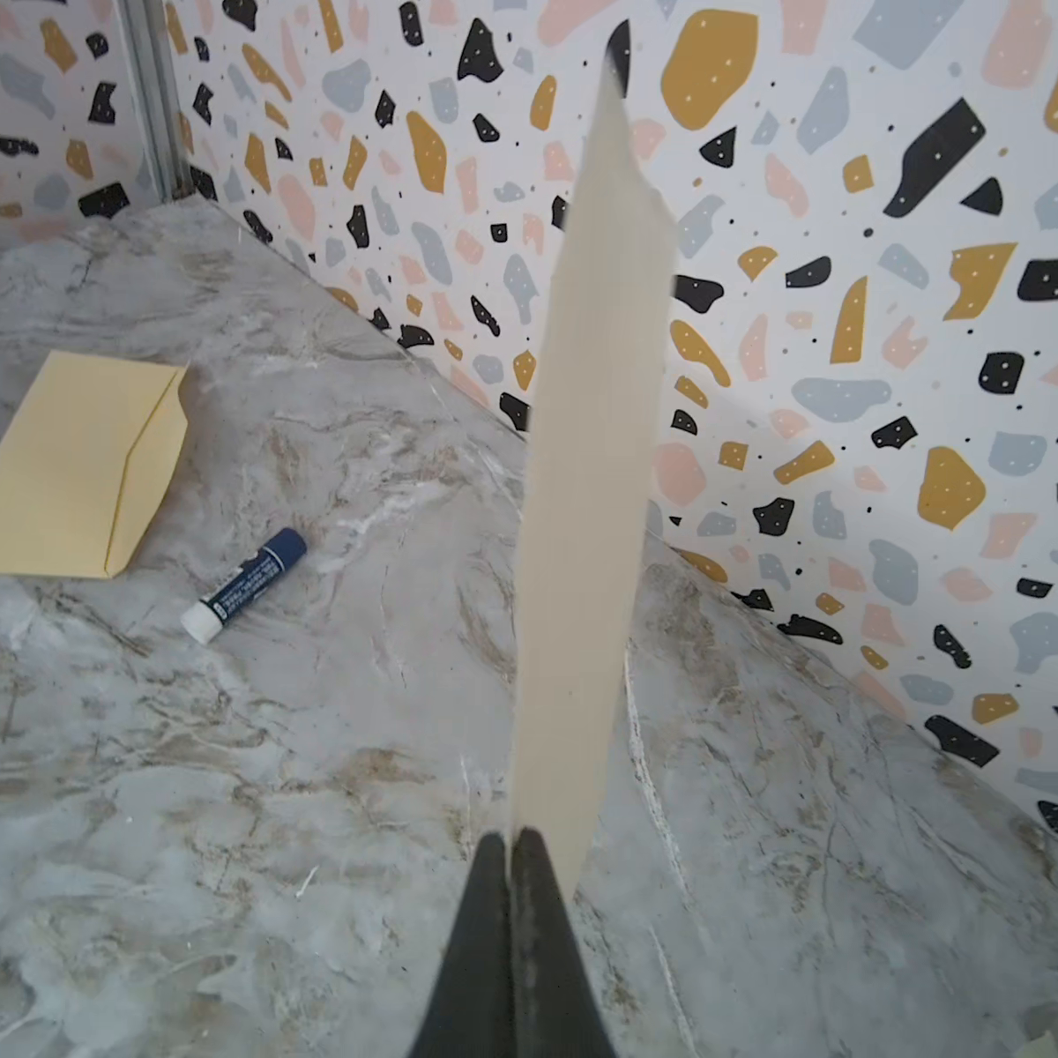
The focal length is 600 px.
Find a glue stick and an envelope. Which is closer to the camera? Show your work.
Glue stick: pixel (245, 587), depth ~ 43.1 cm
Envelope: pixel (70, 465), depth ~ 47.6 cm
Comparison: 43.1 < 47.6
Closer: glue stick
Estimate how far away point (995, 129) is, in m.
0.328
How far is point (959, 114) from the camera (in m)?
0.333
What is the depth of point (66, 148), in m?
0.651
